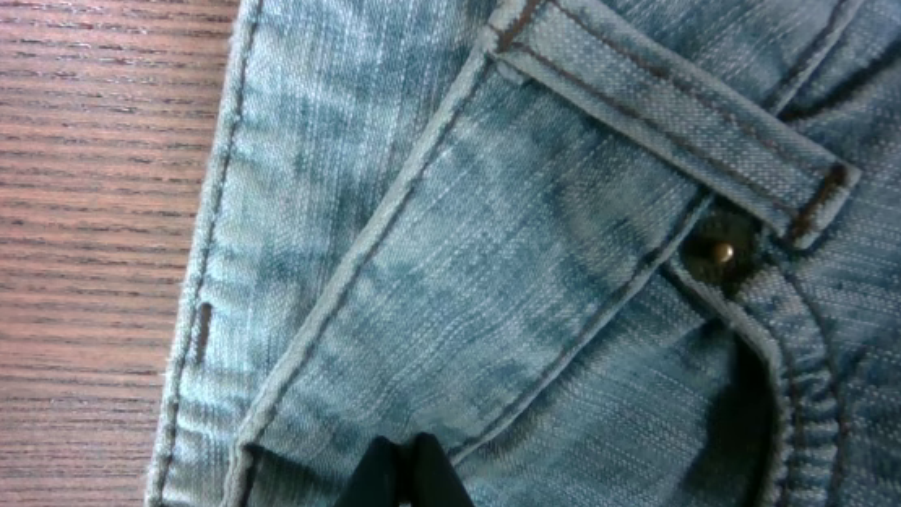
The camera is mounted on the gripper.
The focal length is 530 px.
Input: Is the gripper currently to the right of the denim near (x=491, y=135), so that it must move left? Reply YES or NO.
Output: NO
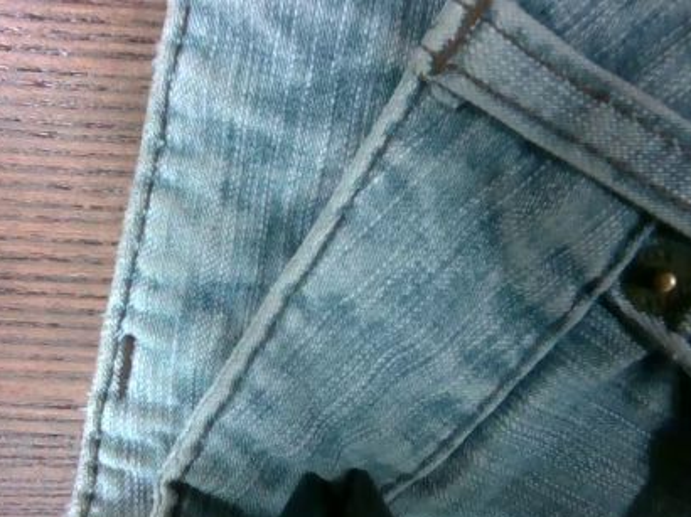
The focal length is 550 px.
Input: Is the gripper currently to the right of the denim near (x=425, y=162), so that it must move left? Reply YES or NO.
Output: NO
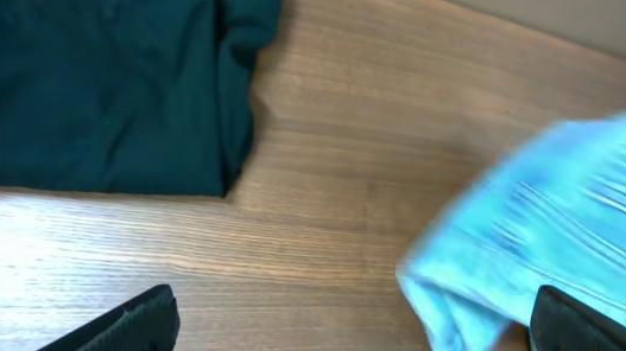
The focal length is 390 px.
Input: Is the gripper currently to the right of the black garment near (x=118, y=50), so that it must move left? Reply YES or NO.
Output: YES
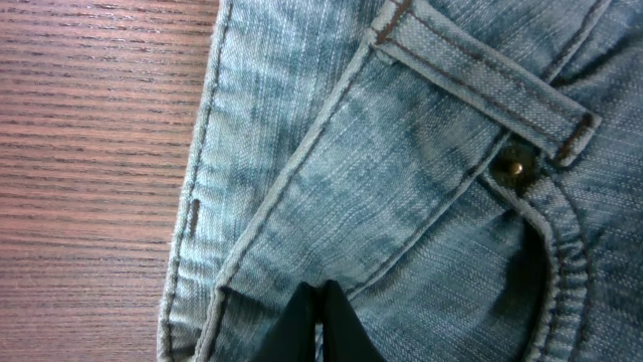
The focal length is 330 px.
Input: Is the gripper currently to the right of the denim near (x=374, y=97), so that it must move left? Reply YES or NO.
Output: NO
